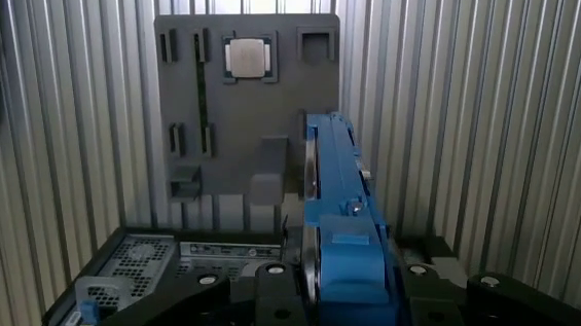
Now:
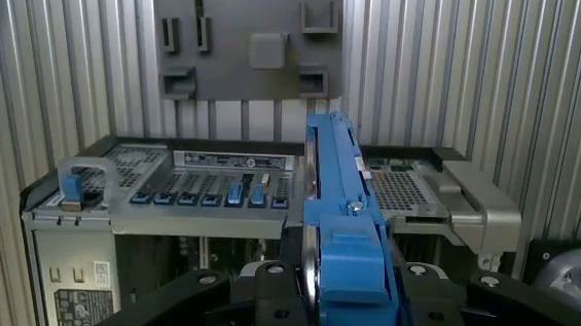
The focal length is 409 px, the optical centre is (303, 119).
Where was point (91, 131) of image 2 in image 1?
[101, 222]
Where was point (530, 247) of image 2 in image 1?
hidden
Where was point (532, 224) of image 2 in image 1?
hidden
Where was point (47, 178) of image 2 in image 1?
[65, 297]
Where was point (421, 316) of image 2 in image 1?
on the gripper
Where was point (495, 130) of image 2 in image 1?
[481, 219]
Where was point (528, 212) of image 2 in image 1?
hidden
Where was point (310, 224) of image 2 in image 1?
on the gripper
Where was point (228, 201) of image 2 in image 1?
hidden
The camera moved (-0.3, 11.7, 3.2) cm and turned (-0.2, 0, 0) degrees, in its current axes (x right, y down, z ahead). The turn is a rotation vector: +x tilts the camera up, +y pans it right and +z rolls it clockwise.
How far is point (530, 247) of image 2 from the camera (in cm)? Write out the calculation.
In image 1: hidden, so can't triangulate
Estimated depth ≈ 55.1 cm
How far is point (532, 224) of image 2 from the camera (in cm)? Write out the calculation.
In image 1: hidden, so can't triangulate
Estimated depth ≈ 53.9 cm
